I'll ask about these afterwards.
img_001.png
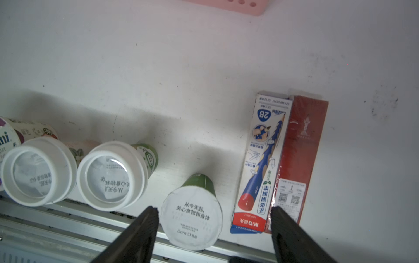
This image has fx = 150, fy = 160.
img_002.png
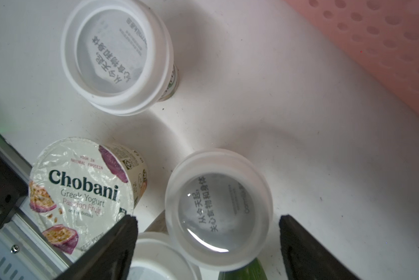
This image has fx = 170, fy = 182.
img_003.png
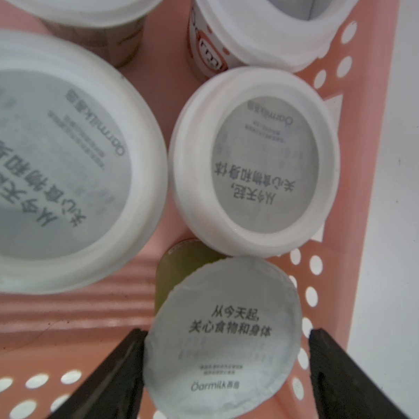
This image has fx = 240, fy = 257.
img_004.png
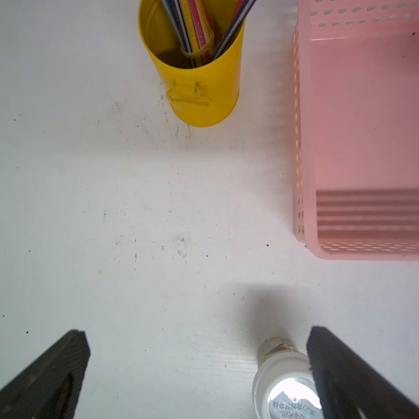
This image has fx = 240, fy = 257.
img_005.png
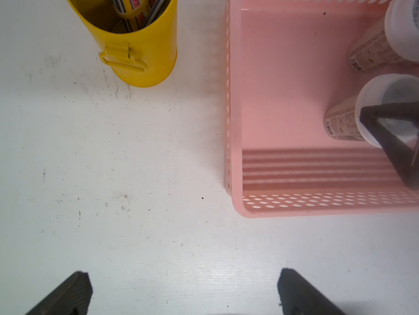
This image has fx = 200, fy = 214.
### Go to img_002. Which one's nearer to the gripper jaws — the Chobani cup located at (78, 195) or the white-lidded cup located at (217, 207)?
The answer is the white-lidded cup.

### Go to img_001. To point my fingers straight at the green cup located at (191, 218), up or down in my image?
Camera frame says down.

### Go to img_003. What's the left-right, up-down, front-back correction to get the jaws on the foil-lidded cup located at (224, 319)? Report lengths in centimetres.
Approximately 0.1cm right, 1.6cm up and 0.3cm back.

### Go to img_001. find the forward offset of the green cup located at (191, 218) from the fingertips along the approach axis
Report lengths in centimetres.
The green cup located at (191, 218): 3.6cm.

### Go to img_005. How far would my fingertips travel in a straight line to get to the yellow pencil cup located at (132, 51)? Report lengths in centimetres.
My estimate: 16.7cm.

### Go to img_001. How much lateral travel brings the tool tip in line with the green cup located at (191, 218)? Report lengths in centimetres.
1.9cm left or so.

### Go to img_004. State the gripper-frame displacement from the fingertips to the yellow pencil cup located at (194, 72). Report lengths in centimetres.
The move is 0.4cm left, 9.3cm up and 15.2cm forward.

